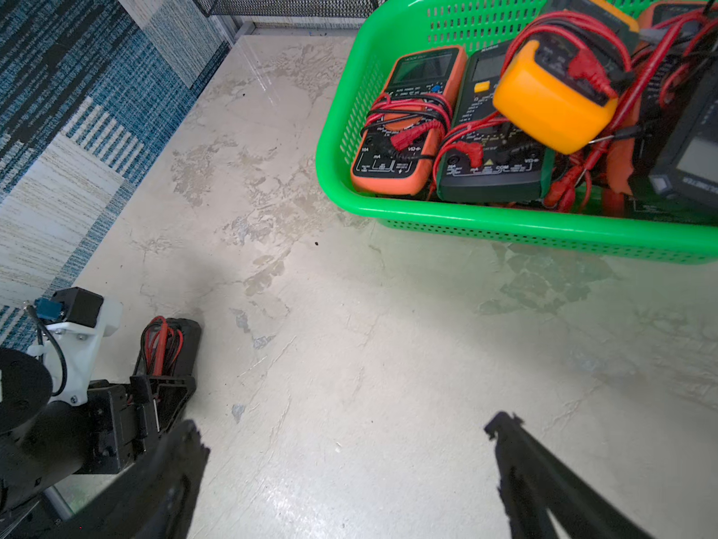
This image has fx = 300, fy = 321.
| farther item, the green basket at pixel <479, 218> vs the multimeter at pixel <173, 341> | The multimeter |
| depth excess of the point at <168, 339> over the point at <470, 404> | 6 cm |
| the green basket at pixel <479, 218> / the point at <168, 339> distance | 34 cm |
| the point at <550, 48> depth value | 19 cm |
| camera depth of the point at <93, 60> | 45 cm |
